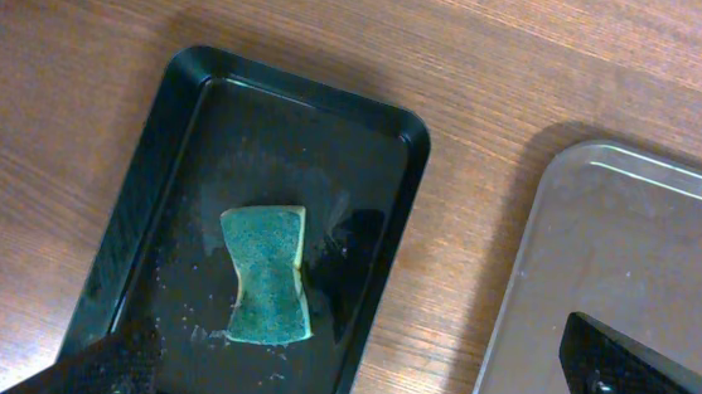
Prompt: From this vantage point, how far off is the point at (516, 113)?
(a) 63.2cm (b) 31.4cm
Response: b

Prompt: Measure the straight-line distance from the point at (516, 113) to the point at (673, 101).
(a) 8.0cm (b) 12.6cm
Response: b

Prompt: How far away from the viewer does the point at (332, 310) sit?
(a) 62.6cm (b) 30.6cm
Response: b

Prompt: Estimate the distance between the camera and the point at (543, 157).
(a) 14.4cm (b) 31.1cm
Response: b

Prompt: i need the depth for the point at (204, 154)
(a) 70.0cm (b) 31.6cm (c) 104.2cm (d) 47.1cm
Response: b

